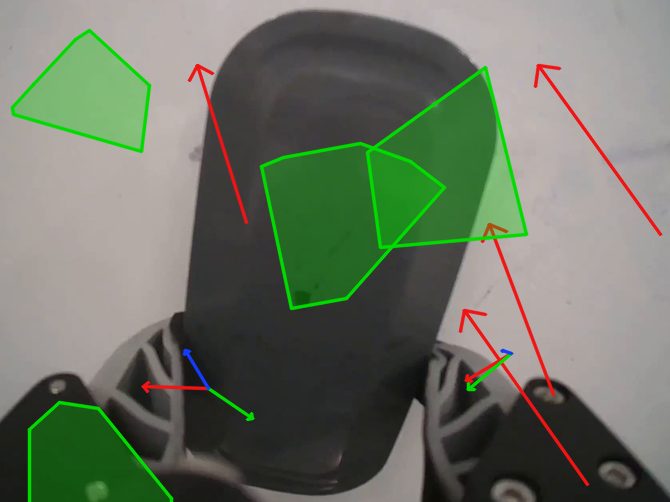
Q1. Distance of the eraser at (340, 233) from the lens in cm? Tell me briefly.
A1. That's 8.7cm.

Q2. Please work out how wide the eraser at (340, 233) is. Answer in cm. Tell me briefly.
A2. Roughly 6.4cm.

